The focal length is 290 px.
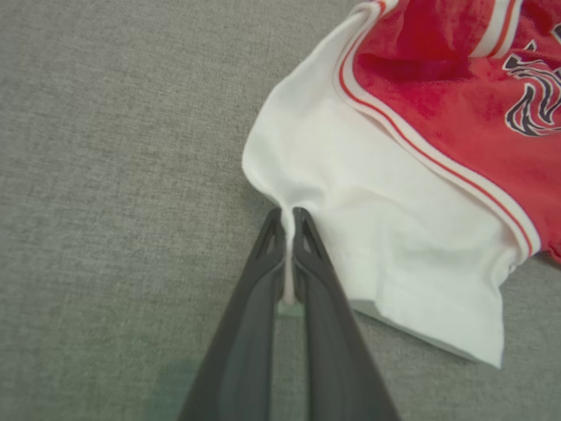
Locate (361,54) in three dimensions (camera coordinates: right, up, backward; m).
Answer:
(0.039, 0.075, -0.133)

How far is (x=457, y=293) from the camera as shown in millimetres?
114

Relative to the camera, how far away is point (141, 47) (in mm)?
124

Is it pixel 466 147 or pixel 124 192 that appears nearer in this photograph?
pixel 124 192

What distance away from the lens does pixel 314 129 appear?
126 mm

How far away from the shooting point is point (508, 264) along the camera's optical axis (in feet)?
0.394

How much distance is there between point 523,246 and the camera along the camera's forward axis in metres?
0.120

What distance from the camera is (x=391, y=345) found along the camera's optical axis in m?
0.107

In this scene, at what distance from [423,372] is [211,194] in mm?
104

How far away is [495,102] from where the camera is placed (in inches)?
6.07

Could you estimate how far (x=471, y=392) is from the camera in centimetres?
10.8

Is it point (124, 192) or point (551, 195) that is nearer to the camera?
point (124, 192)

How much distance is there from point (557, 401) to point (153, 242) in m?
0.177

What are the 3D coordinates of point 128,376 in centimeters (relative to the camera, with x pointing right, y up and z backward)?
(-4.5, -4.9, -8.3)

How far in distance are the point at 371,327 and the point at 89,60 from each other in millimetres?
158

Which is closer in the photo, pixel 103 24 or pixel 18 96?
pixel 18 96

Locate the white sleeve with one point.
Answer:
(374, 245)

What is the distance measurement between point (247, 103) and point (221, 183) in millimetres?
43
